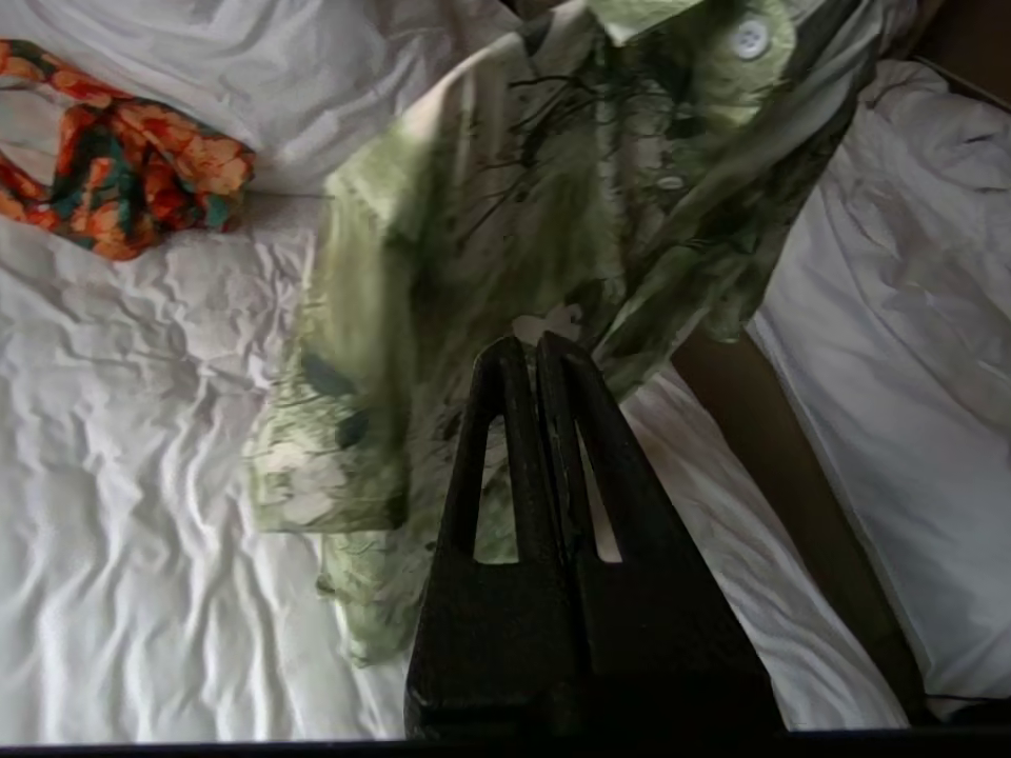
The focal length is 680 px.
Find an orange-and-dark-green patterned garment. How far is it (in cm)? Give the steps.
Location: (81, 167)
Edges: (28, 224), (90, 75)
Span in pixels = sqrt((90 - 28)^2 + (224 - 75)^2) = 161 px
True span: about 21.0 cm
Depth = focal length * true span / span in pixels = 680 * 21.0 / 161 = 88.7 cm
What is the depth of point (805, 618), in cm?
82.8
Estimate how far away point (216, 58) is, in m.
0.906
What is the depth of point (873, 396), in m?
1.308
